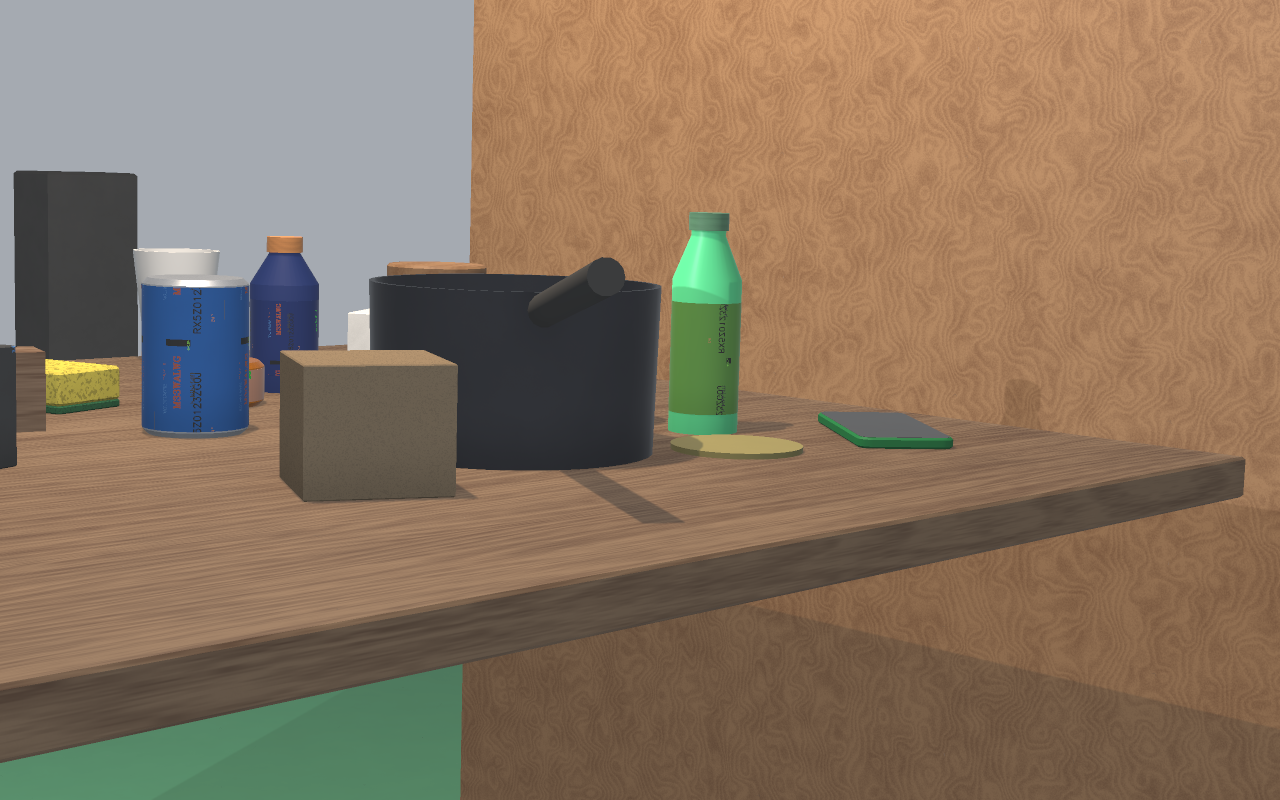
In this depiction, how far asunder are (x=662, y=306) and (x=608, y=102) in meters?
0.225

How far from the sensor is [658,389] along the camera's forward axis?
1.712 metres

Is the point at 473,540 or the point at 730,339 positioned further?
the point at 730,339

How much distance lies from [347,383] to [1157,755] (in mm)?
844

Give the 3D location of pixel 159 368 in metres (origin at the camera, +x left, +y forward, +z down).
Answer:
(0.332, 1.327, -0.022)

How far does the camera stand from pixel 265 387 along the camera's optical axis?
1.607 m

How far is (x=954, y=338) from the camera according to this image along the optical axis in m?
1.721

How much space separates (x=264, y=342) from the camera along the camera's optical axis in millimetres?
1603

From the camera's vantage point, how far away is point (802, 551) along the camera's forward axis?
1033mm

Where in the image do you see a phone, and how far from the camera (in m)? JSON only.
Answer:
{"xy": [884, 430], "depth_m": 1.416}

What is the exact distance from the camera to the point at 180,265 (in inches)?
69.80

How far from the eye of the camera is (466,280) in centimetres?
140.2

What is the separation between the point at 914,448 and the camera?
1381 mm

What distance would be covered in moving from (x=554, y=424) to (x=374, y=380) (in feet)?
0.543

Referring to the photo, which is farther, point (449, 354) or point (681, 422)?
point (681, 422)

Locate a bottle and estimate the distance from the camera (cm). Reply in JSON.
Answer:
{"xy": [705, 332], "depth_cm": 141.4}

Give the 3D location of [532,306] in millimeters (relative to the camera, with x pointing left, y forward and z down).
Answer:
(67, 1204, -59)

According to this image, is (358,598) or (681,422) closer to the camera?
(358,598)

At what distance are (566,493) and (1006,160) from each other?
686mm
